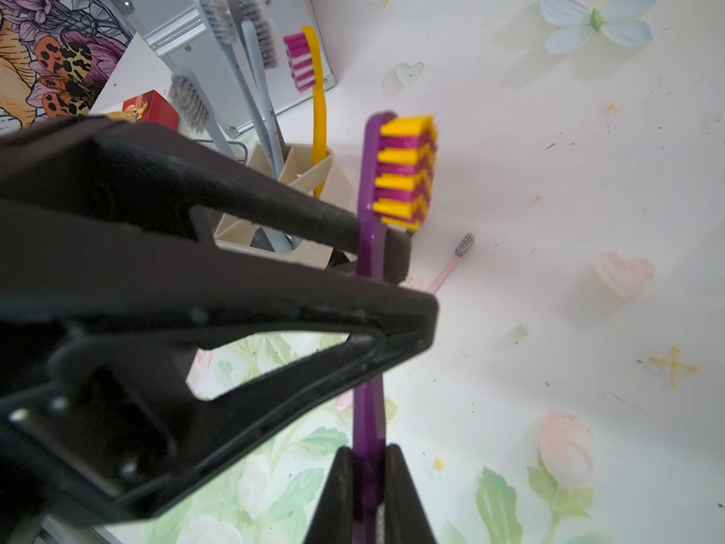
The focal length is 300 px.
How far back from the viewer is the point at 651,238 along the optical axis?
23.8cm

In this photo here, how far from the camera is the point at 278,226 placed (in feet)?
0.26

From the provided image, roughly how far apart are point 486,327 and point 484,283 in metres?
0.04

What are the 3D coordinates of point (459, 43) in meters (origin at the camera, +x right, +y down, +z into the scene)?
(0.113, -0.248, 0.364)

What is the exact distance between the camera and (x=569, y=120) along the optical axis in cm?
29.2

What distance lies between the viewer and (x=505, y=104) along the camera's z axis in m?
0.32

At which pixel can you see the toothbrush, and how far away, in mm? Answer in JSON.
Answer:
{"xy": [370, 155], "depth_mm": 71}

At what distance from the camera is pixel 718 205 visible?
0.23 metres

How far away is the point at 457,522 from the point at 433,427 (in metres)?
0.06

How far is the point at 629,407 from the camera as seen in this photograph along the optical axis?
0.21 meters

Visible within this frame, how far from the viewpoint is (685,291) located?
22.0 cm

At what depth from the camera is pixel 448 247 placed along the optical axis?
11.18 inches

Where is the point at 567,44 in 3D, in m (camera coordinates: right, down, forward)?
(0.212, -0.218, 0.320)

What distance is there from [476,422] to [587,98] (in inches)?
11.74

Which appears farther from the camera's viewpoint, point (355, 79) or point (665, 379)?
point (355, 79)

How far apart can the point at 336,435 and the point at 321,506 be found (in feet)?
0.67

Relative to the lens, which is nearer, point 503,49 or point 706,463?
point 706,463

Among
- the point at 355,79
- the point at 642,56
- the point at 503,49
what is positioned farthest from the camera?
the point at 355,79
